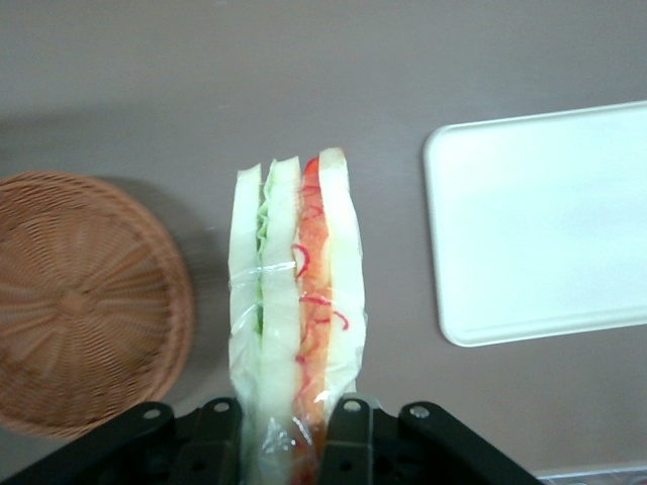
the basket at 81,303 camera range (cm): 45.2
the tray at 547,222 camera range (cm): 47.0
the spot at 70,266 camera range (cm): 44.6
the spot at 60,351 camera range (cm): 46.2
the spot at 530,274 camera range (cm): 47.7
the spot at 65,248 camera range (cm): 44.4
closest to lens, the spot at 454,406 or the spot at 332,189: spot at 332,189
